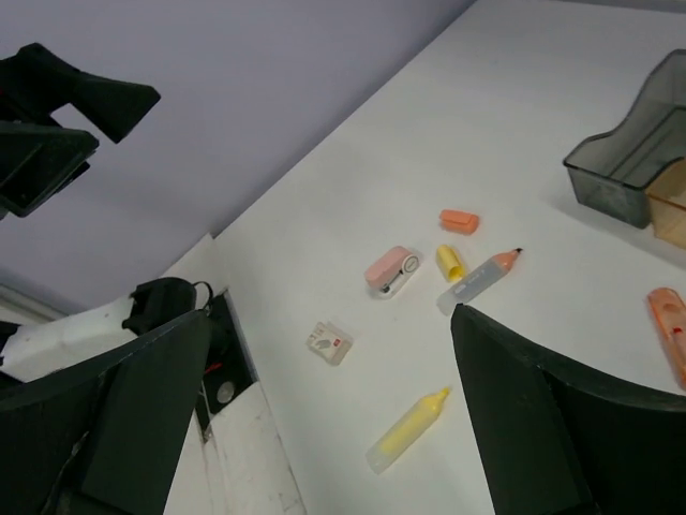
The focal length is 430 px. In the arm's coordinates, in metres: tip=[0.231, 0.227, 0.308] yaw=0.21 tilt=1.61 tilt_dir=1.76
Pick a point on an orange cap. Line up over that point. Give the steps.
Orange cap: at (463, 222)
Going straight down, the gripper lands at: (519, 494)
Offset right in the picture ≈ 0.020 m (measured parallel to the ground, though from here the point appears left of the landing spot)
Offset up in the picture ≈ 0.276 m
Picture right, in the arm's axes = (cos(yaw), sin(yaw)) = (cos(0.21), sin(0.21)) = (0.978, 0.208)
Picture up, in the arm's axes = (-sin(yaw), cos(yaw)) = (-0.208, 0.978)
Move = offset right × picture right + offset up × picture up = 0.020 × (0.978, 0.208) + 0.276 × (-0.208, 0.978) = (-0.038, 0.274) m
Target = tip + move = (0.231, 0.227) + (-0.038, 0.274) = (0.193, 0.501) m
Length of the move = √((-0.038)² + 0.274²) = 0.277 m
Already lined up (within 0.02 m)? 0.277 ≥ 0.02, so no
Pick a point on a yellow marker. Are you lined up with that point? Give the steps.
Yellow marker: at (427, 408)
Going straight down, the gripper lands at: (519, 494)
Offset right in the picture ≈ -0.061 m
Offset up in the picture ≈ 0.079 m
Picture right, in the arm's axes = (cos(yaw), sin(yaw)) = (cos(0.21), sin(0.21)) = (0.978, 0.208)
Picture up, in the arm's axes = (-sin(yaw), cos(yaw)) = (-0.208, 0.978)
Move = offset right × picture right + offset up × picture up = -0.061 × (0.978, 0.208) + 0.079 × (-0.208, 0.978) = (-0.076, 0.065) m
Target = tip + move = (0.231, 0.227) + (-0.076, 0.065) = (0.155, 0.292) m
Length of the move = √((-0.076)² + 0.065²) = 0.100 m
Lined up (within 0.02 m)? 0.100 ≥ 0.02, so no
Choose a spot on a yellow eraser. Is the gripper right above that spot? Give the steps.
Yellow eraser: at (451, 265)
Going straight down, the gripper lands at: (519, 494)
Offset right in the picture ≈ -0.005 m
Offset up in the picture ≈ 0.221 m
Picture right, in the arm's axes = (cos(yaw), sin(yaw)) = (cos(0.21), sin(0.21)) = (0.978, 0.208)
Picture up, in the arm's axes = (-sin(yaw), cos(yaw)) = (-0.208, 0.978)
Move = offset right × picture right + offset up × picture up = -0.005 × (0.978, 0.208) + 0.221 × (-0.208, 0.978) = (-0.051, 0.215) m
Target = tip + move = (0.231, 0.227) + (-0.051, 0.215) = (0.180, 0.442) m
Length of the move = √((-0.051)² + 0.215²) = 0.221 m
Lined up (within 0.02 m)? 0.221 ≥ 0.02, so no
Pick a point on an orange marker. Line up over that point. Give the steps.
Orange marker: at (501, 263)
Going straight down, the gripper lands at: (519, 494)
Offset right in the picture ≈ 0.044 m (measured parallel to the ground, though from here the point appears left of the landing spot)
Offset up in the picture ≈ 0.206 m
Picture right, in the arm's axes = (cos(yaw), sin(yaw)) = (cos(0.21), sin(0.21)) = (0.978, 0.208)
Picture up, in the arm's axes = (-sin(yaw), cos(yaw)) = (-0.208, 0.978)
Move = offset right × picture right + offset up × picture up = 0.044 × (0.978, 0.208) + 0.206 × (-0.208, 0.978) = (0.000, 0.211) m
Target = tip + move = (0.231, 0.227) + (0.000, 0.211) = (0.231, 0.438) m
Length of the move = √(0.000² + 0.211²) = 0.211 m
Already lined up (within 0.02 m)? 0.211 ≥ 0.02, so no
